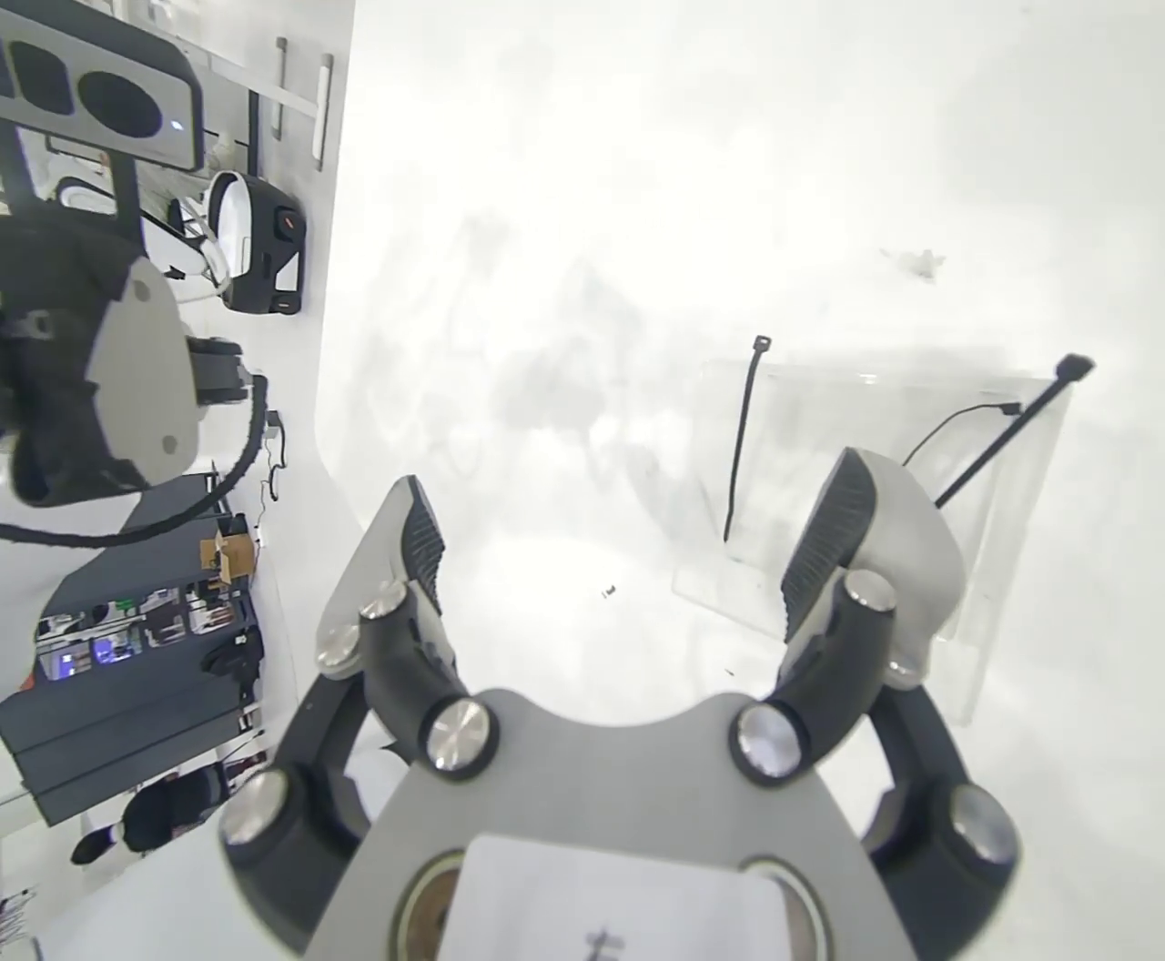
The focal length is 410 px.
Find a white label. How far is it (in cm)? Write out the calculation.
Location: (528, 899)
Endpoints: (454, 898), (783, 898)
Size in the image = 783 − 454 = 329 px
Real size ≈ 3.8 cm
Depth = focal length × real size ÷ size in the image = 410 × 3.8 ÷ 329 = 4.7 cm
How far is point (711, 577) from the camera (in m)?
0.19
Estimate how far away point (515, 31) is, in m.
0.24
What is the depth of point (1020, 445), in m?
0.12
